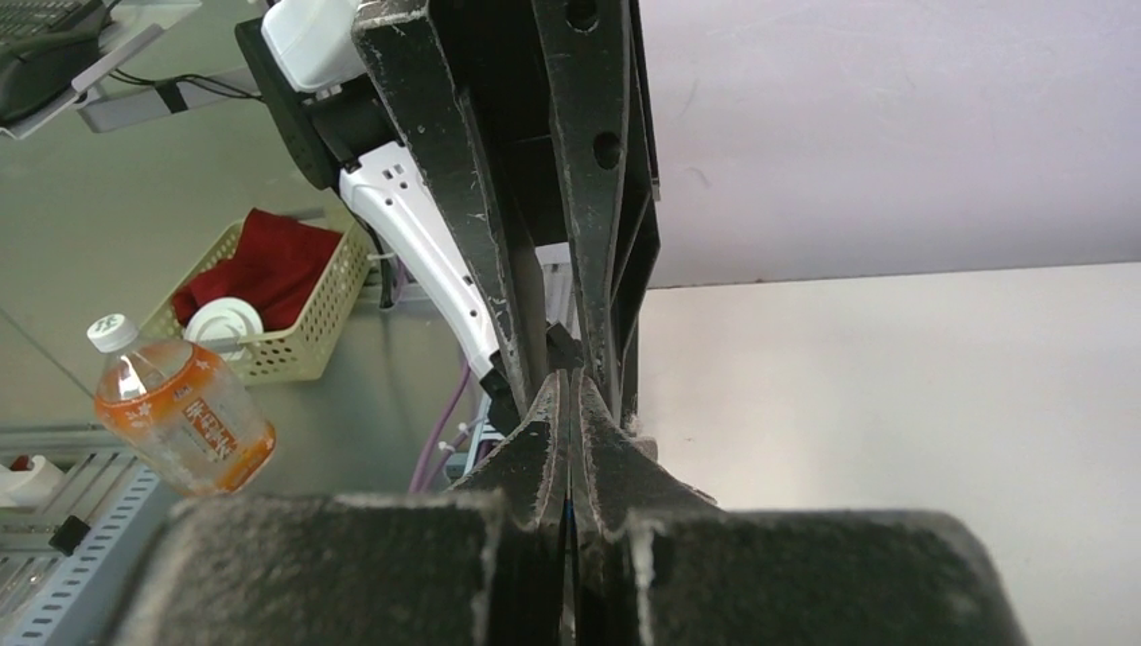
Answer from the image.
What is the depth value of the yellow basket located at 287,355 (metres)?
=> about 0.654 metres
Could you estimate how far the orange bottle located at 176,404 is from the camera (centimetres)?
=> about 49.6 centimetres
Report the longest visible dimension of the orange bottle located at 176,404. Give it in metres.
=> about 0.196 metres
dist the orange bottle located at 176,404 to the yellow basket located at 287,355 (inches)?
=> about 6.4 inches
